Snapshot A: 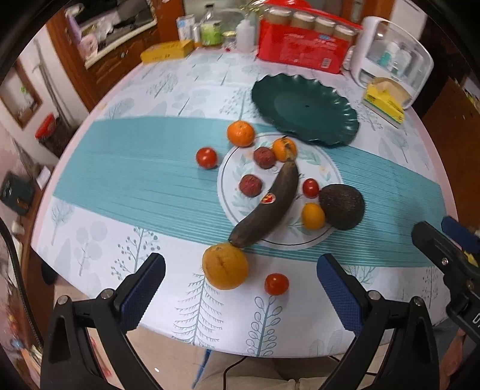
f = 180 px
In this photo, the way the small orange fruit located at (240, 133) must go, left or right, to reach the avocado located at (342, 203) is right.
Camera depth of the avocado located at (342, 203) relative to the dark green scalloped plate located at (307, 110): closer.
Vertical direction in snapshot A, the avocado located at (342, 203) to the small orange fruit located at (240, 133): up.
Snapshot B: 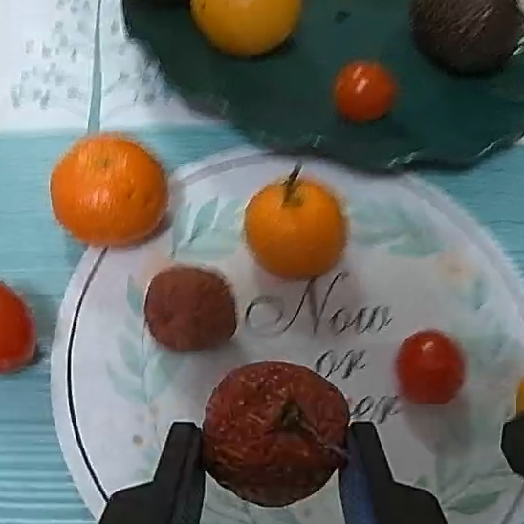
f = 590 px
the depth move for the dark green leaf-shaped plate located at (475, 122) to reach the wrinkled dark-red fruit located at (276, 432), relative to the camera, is closer
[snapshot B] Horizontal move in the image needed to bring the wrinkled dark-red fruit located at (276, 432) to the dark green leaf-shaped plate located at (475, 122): right.
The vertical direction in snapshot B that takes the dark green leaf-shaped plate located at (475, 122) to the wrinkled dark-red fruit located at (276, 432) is down.
